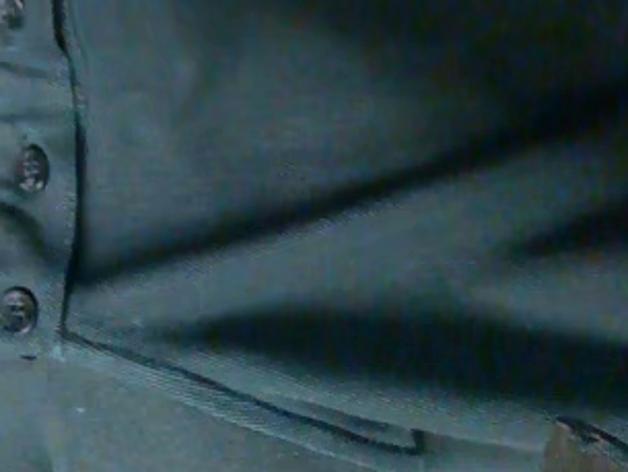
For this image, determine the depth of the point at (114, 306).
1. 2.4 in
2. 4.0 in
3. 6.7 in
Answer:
3.
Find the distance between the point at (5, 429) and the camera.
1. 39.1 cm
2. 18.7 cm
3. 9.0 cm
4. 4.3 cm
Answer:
2.
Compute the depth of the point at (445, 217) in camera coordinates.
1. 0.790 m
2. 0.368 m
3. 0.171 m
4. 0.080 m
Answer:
3.
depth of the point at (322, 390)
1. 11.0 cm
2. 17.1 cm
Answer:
2.
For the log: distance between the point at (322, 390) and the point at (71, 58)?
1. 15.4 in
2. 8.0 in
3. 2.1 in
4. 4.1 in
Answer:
4.
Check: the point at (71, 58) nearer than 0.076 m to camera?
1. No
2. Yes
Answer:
1.
